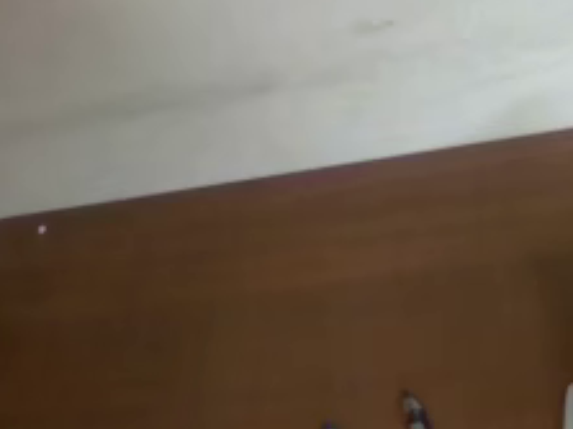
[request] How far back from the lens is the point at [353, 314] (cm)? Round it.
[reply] 77 centimeters
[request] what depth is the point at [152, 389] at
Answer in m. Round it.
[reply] 0.78 meters
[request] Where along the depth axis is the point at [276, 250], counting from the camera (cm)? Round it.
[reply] 84 centimeters
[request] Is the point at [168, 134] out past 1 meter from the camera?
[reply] No
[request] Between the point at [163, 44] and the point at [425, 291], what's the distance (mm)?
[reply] 334 millimeters
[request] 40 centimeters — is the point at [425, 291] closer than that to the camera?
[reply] No
